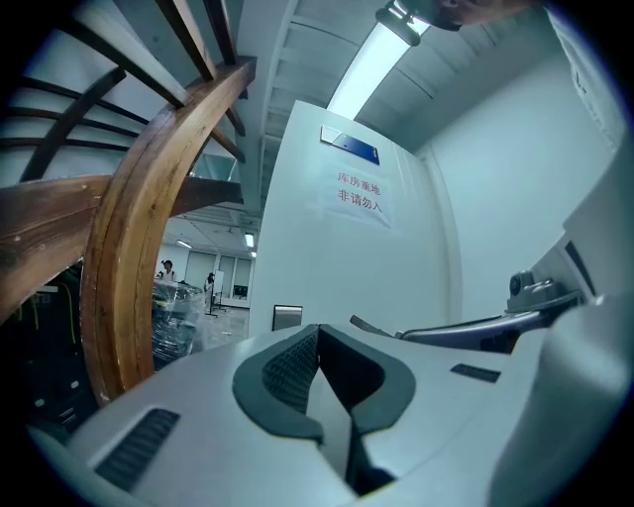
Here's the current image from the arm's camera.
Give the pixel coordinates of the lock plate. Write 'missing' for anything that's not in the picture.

<287, 317>

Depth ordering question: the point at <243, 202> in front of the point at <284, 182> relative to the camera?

nope

